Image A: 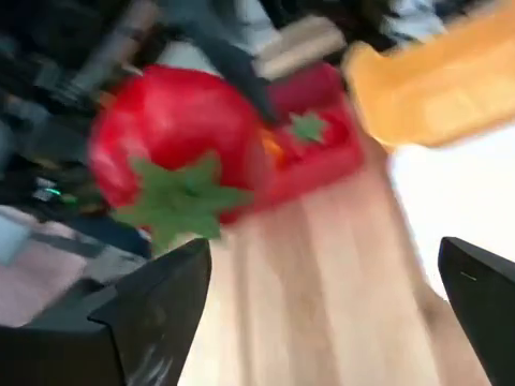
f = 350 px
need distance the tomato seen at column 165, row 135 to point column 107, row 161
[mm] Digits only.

21

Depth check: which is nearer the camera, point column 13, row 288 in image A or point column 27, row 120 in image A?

point column 27, row 120 in image A

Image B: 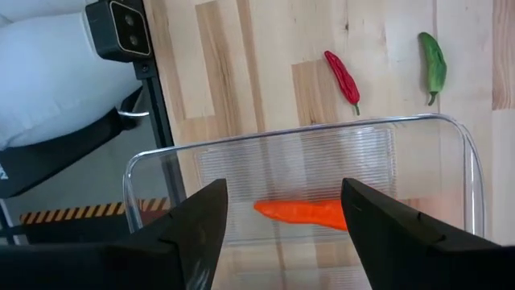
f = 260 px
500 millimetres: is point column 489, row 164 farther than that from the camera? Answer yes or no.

no

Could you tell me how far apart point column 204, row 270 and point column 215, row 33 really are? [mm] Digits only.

243

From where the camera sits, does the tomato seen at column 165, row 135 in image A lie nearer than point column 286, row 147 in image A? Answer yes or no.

yes

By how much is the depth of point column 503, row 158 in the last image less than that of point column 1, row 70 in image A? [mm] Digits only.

134

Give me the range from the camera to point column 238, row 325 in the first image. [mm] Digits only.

391

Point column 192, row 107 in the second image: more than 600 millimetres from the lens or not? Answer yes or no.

no

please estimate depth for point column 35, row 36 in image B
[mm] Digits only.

444

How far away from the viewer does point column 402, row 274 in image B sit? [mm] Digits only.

68

